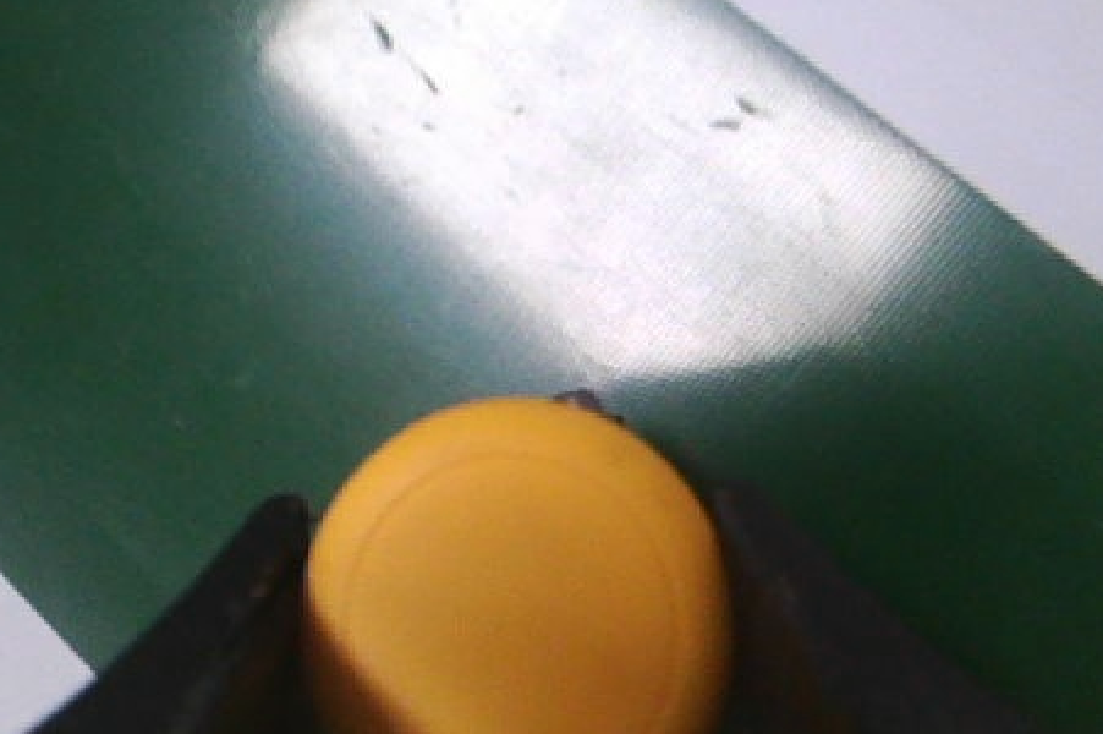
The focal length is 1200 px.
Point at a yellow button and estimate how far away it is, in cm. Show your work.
Location: (522, 615)
Edge pixels: (309, 628), (727, 628)
Span in pixels = 727 - 309 = 418 px
True span ~ 3.4 cm
Distance = focal length * true span / span in pixels = 1200 * 3.4 / 418 = 9.8 cm
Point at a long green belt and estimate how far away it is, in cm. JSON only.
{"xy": [206, 118], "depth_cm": 20.4}
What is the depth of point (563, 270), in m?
0.190
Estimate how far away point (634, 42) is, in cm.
19.2
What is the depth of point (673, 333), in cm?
18.6
